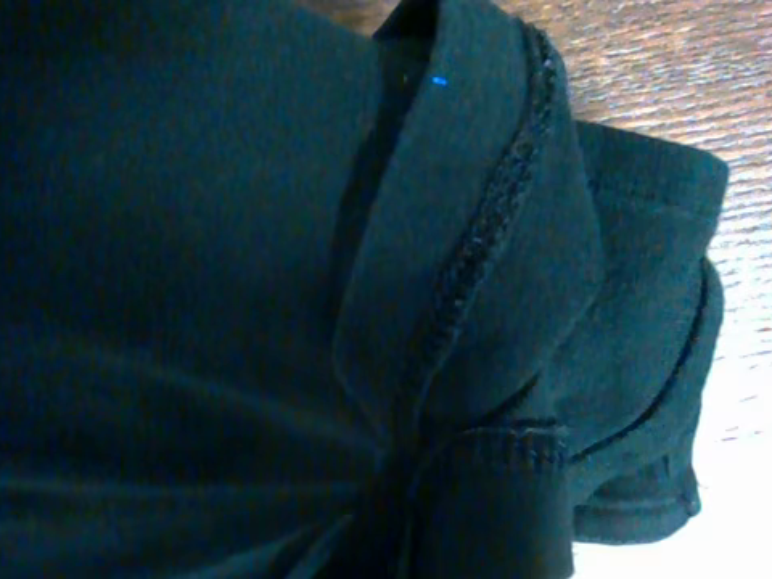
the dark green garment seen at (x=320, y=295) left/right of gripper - left
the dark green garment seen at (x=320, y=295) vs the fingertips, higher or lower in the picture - higher
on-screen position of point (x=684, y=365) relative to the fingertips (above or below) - above
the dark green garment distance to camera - 3 in
